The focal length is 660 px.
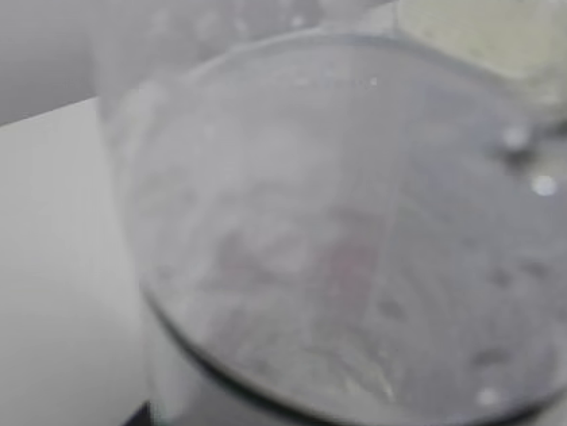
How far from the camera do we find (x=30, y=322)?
0.794 feet

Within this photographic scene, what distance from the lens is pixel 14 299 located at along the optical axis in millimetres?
251

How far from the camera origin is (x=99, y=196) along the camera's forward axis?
1.015 ft

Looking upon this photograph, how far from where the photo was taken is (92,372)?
22.5 centimetres

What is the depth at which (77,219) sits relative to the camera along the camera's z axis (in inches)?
11.54

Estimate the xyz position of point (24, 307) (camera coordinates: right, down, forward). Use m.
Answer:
(-0.094, 0.035, 0.247)

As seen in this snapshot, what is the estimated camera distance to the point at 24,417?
0.686 feet

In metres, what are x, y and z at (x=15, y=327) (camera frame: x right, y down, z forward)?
(-0.094, 0.040, 0.239)

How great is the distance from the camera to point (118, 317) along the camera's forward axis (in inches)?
9.74

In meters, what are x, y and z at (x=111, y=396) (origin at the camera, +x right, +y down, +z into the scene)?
(-0.056, 0.060, 0.218)

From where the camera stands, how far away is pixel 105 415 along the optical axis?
0.21 meters

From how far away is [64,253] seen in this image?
0.27 meters
